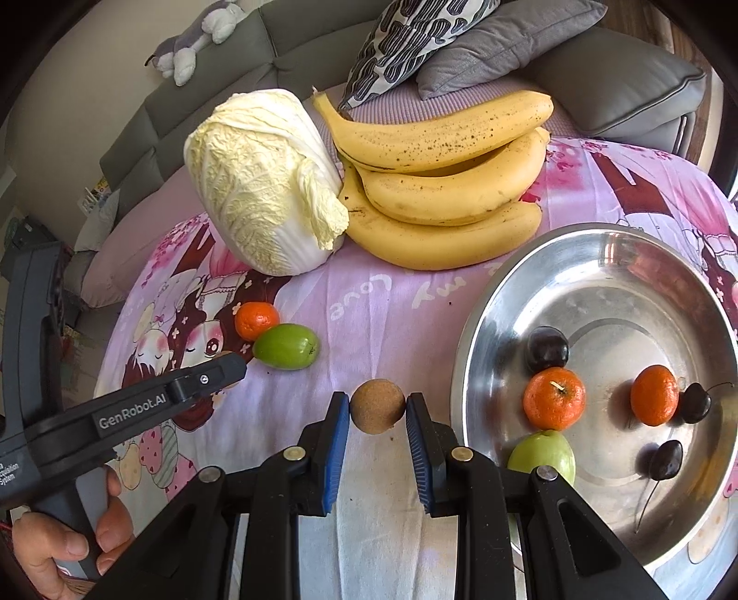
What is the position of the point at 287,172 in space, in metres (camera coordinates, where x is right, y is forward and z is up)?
(-0.055, 0.156, 0.097)

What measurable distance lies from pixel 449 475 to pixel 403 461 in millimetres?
96

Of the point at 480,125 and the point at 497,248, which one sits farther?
the point at 497,248

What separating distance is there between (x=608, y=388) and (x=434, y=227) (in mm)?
172

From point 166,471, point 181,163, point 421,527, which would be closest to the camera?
point 421,527

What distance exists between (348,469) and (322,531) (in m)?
0.051

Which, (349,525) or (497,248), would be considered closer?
(349,525)

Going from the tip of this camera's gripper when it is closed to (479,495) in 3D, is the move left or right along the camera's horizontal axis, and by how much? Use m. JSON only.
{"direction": "right", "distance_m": 0.026}

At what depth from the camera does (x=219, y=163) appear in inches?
5.21

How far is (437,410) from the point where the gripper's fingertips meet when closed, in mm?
60

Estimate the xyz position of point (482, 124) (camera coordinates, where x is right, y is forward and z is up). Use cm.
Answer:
(7.4, 14.9, 13.9)

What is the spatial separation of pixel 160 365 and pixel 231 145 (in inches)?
11.68

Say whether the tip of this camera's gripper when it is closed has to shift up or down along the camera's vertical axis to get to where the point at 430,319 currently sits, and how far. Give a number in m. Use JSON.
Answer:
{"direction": "up", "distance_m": 0.041}

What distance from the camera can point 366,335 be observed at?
0.211 m

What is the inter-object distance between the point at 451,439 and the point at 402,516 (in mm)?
95

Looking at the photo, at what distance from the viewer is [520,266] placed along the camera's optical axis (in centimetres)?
16.1

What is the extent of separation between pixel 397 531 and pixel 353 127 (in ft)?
0.874

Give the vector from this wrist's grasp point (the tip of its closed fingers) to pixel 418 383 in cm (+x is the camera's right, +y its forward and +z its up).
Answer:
(2.8, 5.4, -0.2)

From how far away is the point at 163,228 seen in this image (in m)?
0.598

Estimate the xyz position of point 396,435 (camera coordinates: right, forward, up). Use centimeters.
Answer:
(1.4, 17.3, -7.0)

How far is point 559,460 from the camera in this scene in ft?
0.350

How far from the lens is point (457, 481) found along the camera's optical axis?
73 millimetres

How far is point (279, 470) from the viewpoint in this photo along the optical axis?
72 millimetres

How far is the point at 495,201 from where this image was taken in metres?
0.172

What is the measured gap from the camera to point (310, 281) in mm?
259

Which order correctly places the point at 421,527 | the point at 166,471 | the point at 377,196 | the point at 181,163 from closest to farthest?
1. the point at 421,527
2. the point at 377,196
3. the point at 166,471
4. the point at 181,163

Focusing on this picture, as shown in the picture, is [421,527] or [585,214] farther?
[585,214]
